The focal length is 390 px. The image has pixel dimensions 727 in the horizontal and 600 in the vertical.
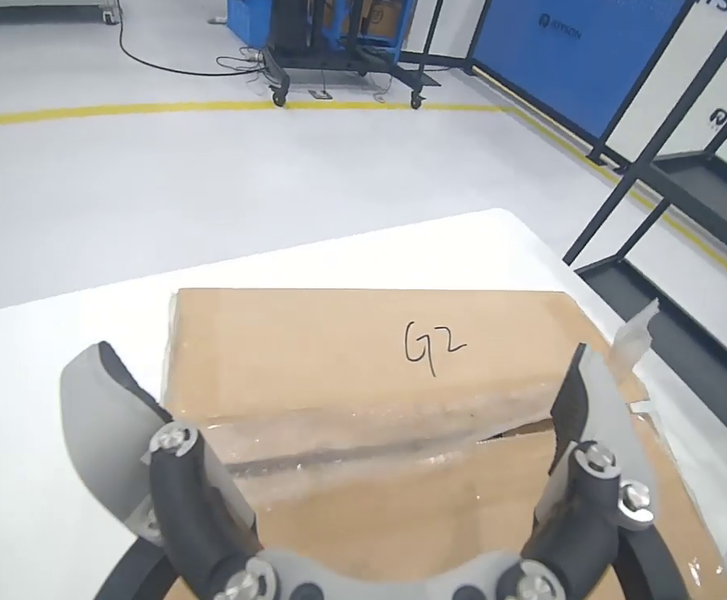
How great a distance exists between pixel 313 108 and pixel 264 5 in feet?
3.296

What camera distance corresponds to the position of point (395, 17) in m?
2.989

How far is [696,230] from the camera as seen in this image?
236.1 cm

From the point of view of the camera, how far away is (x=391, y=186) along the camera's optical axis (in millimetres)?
1933

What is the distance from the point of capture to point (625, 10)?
233.5 centimetres

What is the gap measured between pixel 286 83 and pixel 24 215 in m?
1.414

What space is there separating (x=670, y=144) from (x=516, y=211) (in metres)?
1.268

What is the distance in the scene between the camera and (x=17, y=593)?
0.234 m

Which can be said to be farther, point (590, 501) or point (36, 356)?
point (36, 356)

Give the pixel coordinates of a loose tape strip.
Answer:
(637,328)

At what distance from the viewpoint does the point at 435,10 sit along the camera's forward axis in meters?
2.936

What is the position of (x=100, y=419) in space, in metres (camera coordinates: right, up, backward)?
(-0.062, -0.028, -0.090)

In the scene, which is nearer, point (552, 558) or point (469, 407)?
point (552, 558)

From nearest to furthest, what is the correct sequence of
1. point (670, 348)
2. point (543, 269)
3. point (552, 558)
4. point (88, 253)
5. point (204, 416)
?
point (552, 558)
point (204, 416)
point (543, 269)
point (670, 348)
point (88, 253)

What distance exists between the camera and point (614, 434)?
87 millimetres

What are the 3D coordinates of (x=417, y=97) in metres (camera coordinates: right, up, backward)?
(0.367, 1.369, -2.662)

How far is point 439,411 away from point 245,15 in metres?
3.302

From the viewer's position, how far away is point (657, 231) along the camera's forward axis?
2234 mm
